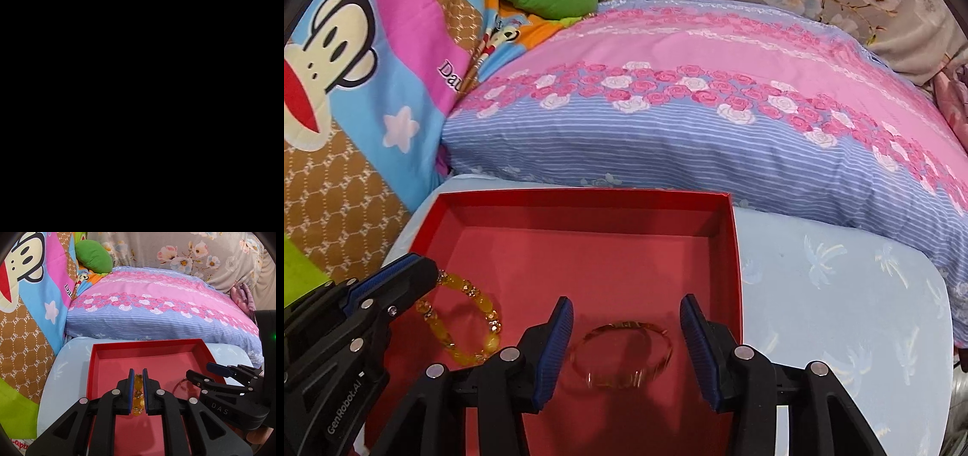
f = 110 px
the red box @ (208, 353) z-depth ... 0.197 metres
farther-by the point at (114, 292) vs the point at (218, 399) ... 0.303 metres
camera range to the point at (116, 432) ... 0.125 metres
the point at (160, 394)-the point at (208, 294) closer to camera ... the point at (160, 394)
